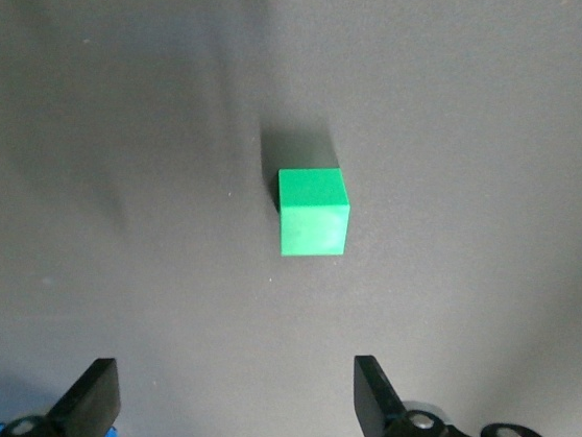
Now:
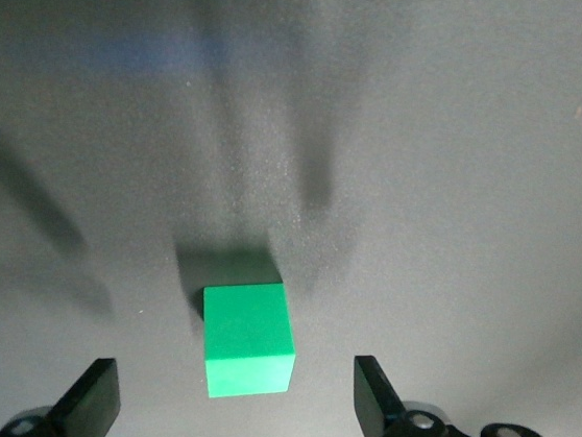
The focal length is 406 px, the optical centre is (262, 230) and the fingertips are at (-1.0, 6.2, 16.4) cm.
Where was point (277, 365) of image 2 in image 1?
[335, 219]
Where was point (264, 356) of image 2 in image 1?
[325, 206]
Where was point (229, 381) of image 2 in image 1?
[298, 233]
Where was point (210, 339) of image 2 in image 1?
[284, 199]
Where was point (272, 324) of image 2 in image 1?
[331, 191]
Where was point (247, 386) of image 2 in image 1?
[312, 243]
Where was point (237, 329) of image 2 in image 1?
[304, 193]
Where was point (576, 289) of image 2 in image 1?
out of view
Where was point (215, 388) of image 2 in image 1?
[286, 241]
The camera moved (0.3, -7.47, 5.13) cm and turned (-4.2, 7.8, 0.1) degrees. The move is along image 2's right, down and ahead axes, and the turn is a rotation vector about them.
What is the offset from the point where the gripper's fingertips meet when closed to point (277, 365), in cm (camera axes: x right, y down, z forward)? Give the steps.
In image 1: (335, 219)
Lens distortion: small
Corrected for the turn = (335, 219) rotated by (4.2, -7.8, -0.1) degrees = (279, 189)
Disparity in y = 189 - 365 = -176 px
Pixels from centre = 189 - 230 = -41 px
Depth = (focal length · move down - pixels from centre · move ahead) / disparity = (406 · (-7.47) - (-41) · 5.13) / (-176) = (-3032.82 - (-210.33)) / (-176) = -2822.49 / (-176) = 16.0 cm
Right of the camera = (x - centre x) · depth / focal length = (277 - 262) · 16.0 / 406 = 0.6 cm
Down from the camera = (y - centre y) · depth / focal length = (365 - 230) · 16.0 / 406 = 5.3 cm
From the fingertips = (right, down, depth) - fingertips = (0.6, 5.3, 16.0) - (-1.0, 6.2, 16.4) = (1.6, -0.9, -0.4) cm
Would the fingertips close on that exact spot? yes
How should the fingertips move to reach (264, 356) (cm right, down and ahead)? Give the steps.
In image 1: (325, 206)
Lens distortion: small
Corrected for the turn = (325, 206) rotated by (4.2, -7.8, -0.1) degrees = (269, 176)
Disparity in y = 176 - 356 = -180 px
Pixels from centre = 176 - 230 = -54 px
Depth = (focal length · move down - pixels from centre · move ahead) / disparity = (406 · (-7.47) - (-54) · 5.13) / (-180) = (-3032.82 - (-277.02)) / (-180) = -2755.8 / (-180) = 15.3 cm
Right of the camera = (x - centre x) · depth / focal length = (264 - 262) · 15.3 / 406 = 0.1 cm
Down from the camera = (y - centre y) · depth / focal length = (356 - 230) · 15.3 / 406 = 4.7 cm
From the fingertips = (right, down, depth) - fingertips = (0.1, 4.7, 15.3) - (-1.0, 6.2, 16.4) = (1.1, -1.5, -1.1) cm
Would the fingertips close on that exact spot? maybe
